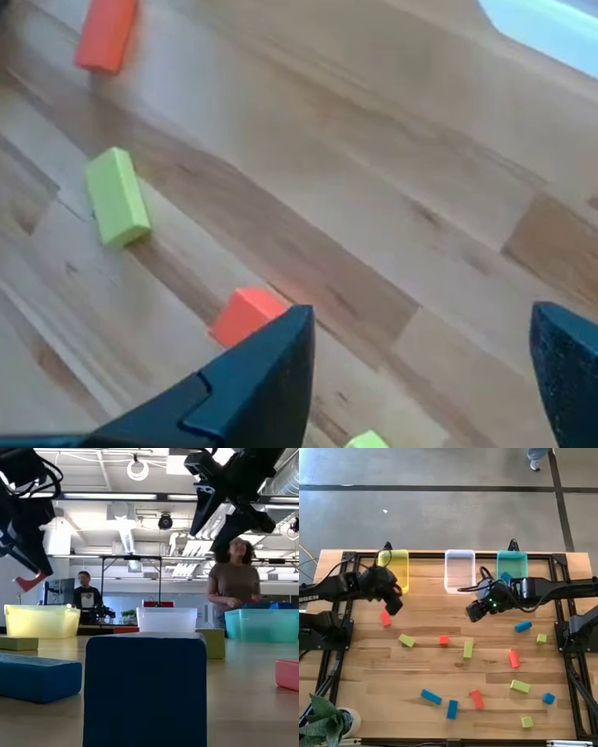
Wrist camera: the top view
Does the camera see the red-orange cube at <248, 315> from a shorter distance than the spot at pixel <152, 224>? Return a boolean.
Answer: True
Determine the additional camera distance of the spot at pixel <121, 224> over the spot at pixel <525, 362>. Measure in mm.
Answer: 117 mm.
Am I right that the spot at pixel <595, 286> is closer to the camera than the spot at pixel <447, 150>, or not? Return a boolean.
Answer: True
